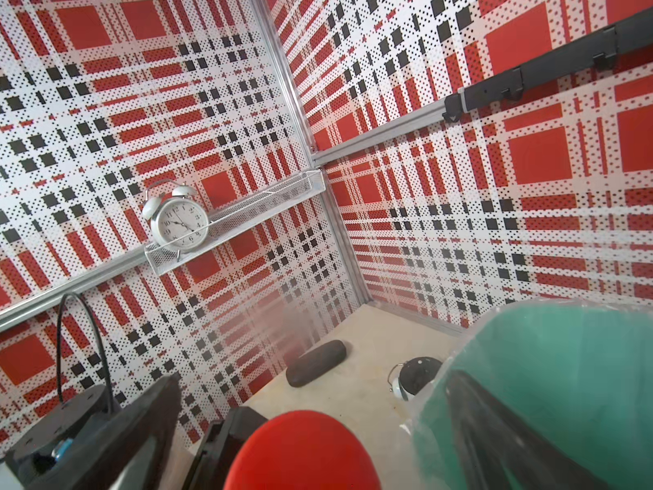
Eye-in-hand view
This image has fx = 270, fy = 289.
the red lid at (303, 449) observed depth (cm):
10.9
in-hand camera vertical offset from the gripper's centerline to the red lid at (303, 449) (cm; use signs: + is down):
3.1
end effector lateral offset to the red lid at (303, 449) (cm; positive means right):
-0.3
